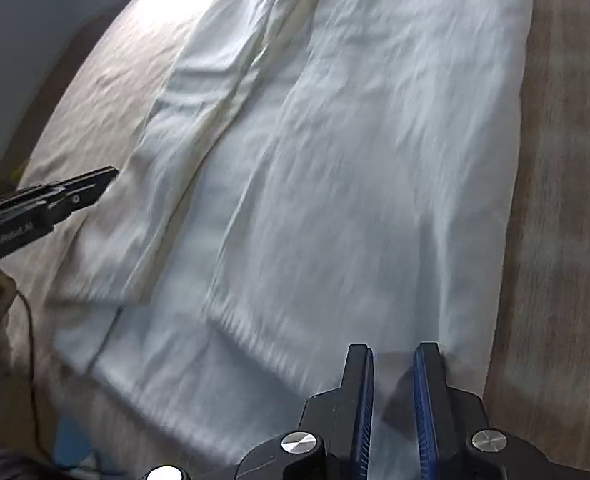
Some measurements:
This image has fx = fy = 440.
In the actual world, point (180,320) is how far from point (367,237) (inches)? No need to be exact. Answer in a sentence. Point (180,320) and point (367,237) are 4 inches apart.
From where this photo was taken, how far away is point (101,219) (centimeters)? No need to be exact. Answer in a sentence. The camera is separated from point (101,219) by 28 centimeters.
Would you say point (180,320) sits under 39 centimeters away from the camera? yes
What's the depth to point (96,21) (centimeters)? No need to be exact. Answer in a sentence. From the viewpoint of this photo, point (96,21) is 210 centimeters away.
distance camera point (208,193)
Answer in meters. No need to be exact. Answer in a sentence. In this image, the depth of point (208,193) is roughly 0.22 meters.
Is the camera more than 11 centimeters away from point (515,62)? yes
